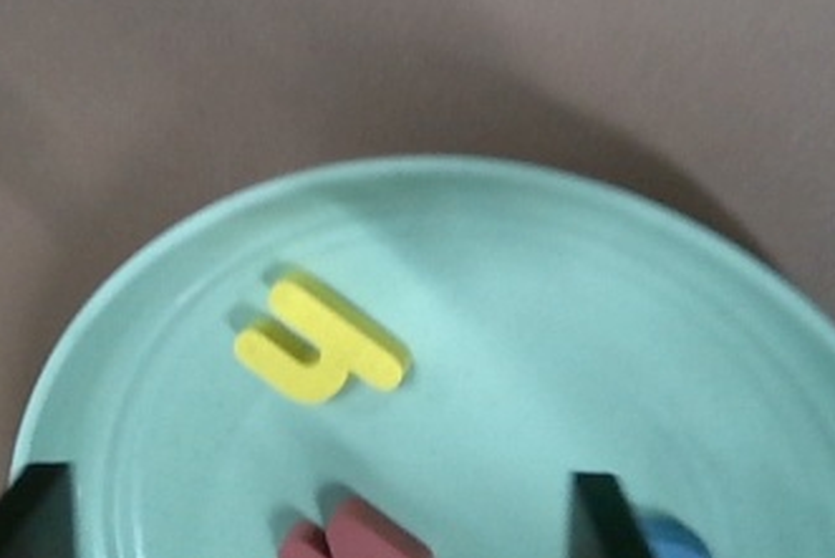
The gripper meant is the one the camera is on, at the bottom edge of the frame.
Query: Please state the horizontal and vertical adjustment that aligns the gripper's axis with the pale mint-green plastic plate at pixel (x=586, y=334). Answer in centimeters.
Result: 5.3 centimetres to the right / 2.2 centimetres up
Query: how far forward must the claw go to be level with the pale mint-green plastic plate at pixel (x=586, y=334)
Answer in centimeters.
Result: 4.4 centimetres
